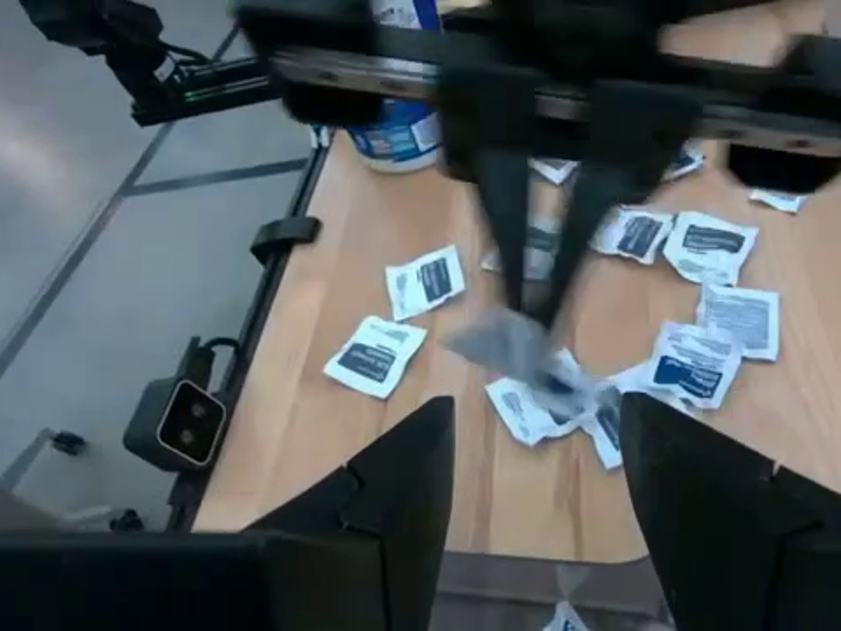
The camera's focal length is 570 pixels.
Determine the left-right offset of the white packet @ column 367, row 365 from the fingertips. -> Left by 84 mm
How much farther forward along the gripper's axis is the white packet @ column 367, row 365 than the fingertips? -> 244 mm
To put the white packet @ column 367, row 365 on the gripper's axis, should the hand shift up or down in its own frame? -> Down
